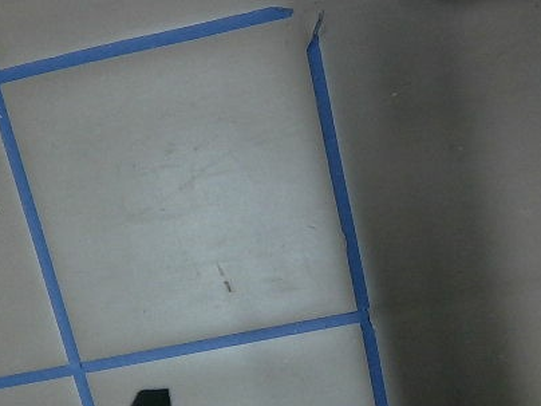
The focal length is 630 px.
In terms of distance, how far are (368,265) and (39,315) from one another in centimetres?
26.6

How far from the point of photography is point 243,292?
495 millimetres

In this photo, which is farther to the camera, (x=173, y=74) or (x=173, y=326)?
(x=173, y=326)

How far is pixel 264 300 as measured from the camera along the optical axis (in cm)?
49.4

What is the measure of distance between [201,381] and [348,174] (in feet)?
0.680

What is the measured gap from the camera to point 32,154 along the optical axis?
1.589 feet

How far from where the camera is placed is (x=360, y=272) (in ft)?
1.585

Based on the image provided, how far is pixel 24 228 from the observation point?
1.632ft

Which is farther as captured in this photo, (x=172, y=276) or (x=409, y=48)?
(x=172, y=276)

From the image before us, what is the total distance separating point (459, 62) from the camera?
17.51 inches

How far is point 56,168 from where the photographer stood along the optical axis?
485 millimetres

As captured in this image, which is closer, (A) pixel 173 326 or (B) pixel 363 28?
(B) pixel 363 28

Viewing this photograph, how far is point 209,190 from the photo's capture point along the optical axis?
479mm

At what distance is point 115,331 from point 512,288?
31.6 centimetres

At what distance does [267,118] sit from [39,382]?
28.9 centimetres

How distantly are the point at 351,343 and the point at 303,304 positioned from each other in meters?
0.050

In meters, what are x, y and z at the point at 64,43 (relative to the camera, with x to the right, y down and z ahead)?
(-0.149, -0.116, 0.464)

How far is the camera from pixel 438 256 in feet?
1.562

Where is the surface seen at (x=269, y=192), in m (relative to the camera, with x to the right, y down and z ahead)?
(0.000, -0.008, 0.476)

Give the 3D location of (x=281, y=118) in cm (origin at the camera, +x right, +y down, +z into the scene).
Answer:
(0.9, -6.2, 46.3)

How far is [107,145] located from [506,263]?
31.7 cm
